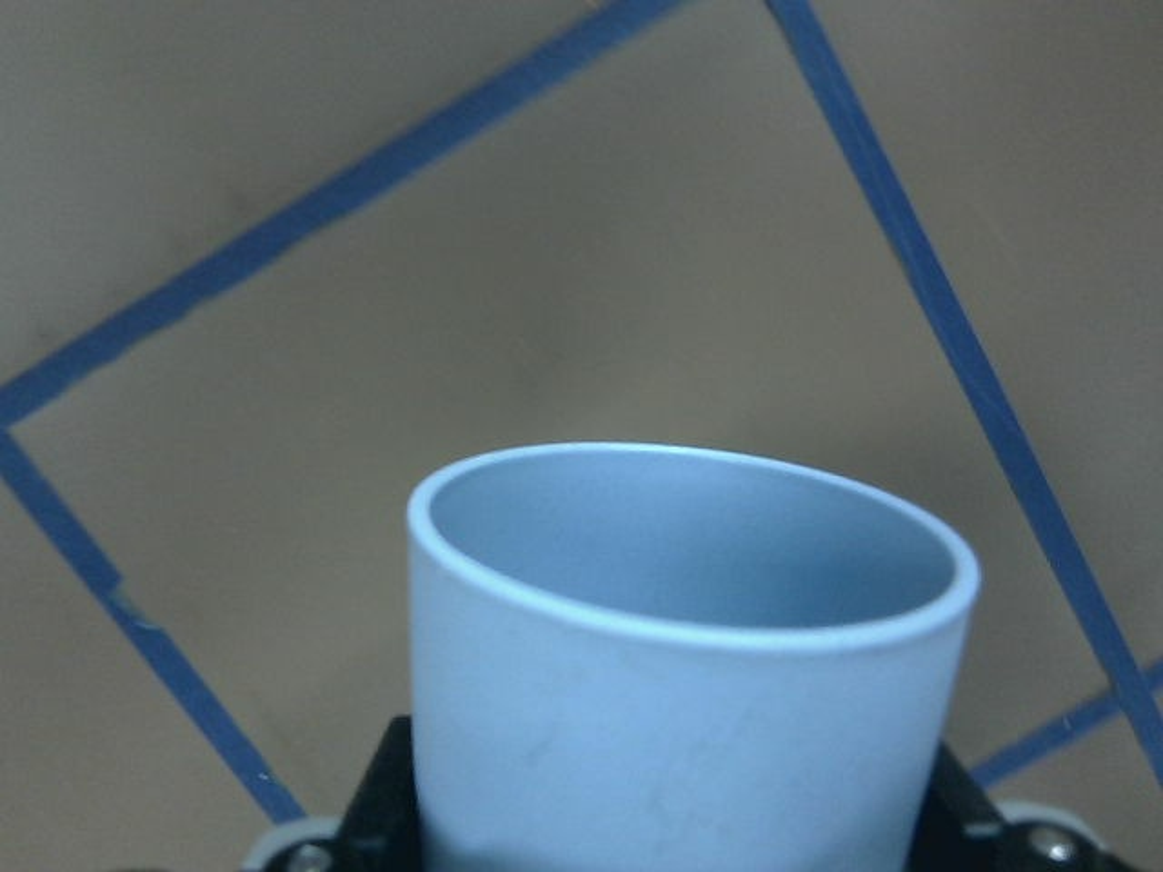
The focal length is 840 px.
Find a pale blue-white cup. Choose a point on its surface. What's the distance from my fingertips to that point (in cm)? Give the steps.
Where the fingertips would meet: pixel (648, 742), depth ≈ 16.0 cm
Pale blue-white cup: pixel (687, 653), depth ≈ 11.2 cm
Ahead = object depth − fingertip depth = 11.2 − 16.0 = -4.8 cm
Right of the fingertips ≈ 0.2 cm
Down from the fingertips ≈ -2.9 cm
Straight-line distance = √(ahead² + right² + down²) = √((-4.8)² + 0.2² + (-2.9)²) = 5.6 cm
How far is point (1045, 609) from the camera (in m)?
0.259
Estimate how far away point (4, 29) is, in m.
0.207
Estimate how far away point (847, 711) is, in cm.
12.0
